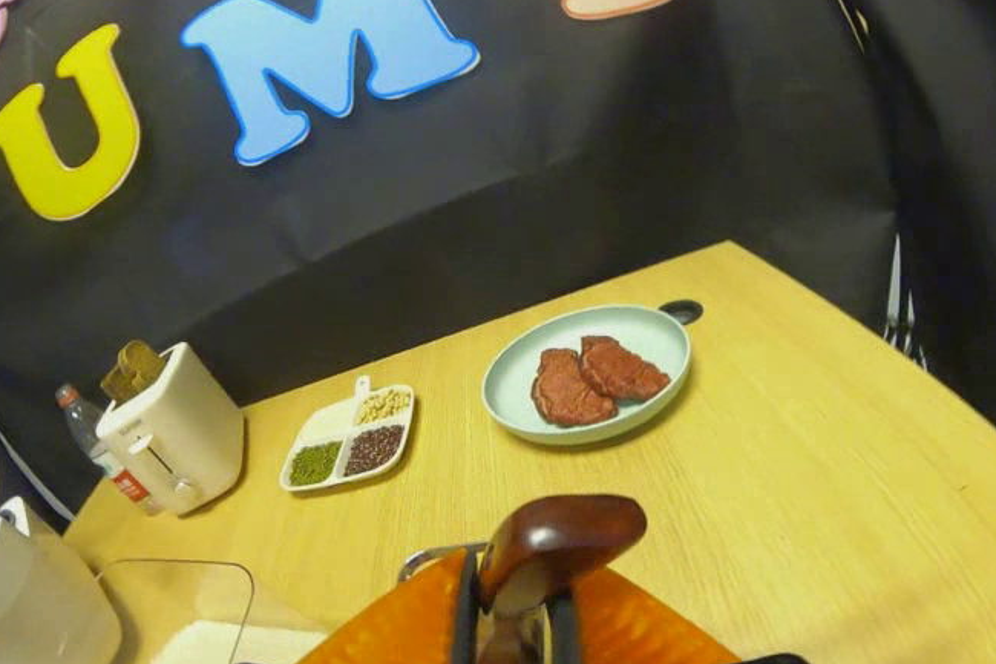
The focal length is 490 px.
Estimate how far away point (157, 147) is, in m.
0.512
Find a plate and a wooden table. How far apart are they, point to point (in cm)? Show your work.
Plate: pixel (512, 397), depth ≈ 45.9 cm
Wooden table: pixel (864, 522), depth ≈ 21.0 cm
Offset across the image ≈ 20.8 cm
Depth offset = 45.9 - 21.0 = 24.9 cm
Total distance = √(offset across the image² + depth offset²) = √(20.8² + 24.9²) = 32.4 cm
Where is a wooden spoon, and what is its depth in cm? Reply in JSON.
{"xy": [558, 534], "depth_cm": 8.6}
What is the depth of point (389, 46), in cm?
48.9
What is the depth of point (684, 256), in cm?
59.5
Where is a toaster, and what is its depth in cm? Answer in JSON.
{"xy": [176, 439], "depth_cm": 45.6}
